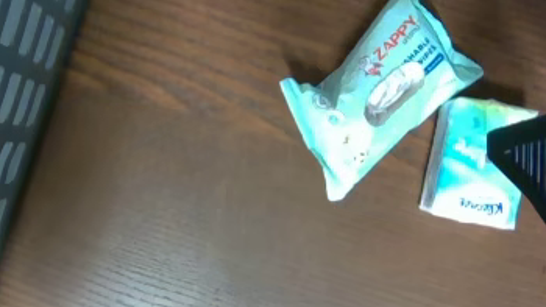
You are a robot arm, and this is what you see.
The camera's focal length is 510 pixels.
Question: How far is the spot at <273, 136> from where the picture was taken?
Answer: 34.7 cm

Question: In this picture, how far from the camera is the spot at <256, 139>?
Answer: 34.7 cm

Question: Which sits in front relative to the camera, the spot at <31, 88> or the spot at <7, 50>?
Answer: the spot at <7, 50>

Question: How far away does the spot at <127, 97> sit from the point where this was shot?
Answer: 34.4 cm

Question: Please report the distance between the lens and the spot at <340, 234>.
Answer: 34.6 cm

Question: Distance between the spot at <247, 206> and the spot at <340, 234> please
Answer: 6.6 cm

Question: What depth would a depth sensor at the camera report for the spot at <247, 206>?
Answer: 34.4 cm

